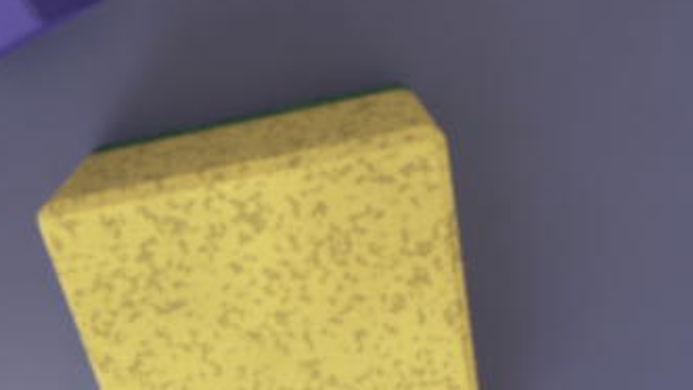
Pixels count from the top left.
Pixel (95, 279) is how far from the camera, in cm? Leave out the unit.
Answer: 11.8
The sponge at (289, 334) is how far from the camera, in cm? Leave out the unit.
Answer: 12.4
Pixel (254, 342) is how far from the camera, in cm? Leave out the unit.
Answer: 12.4
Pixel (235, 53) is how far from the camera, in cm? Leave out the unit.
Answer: 14.4
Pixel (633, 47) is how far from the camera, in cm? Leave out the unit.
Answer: 15.0
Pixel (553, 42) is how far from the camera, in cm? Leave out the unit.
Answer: 14.9
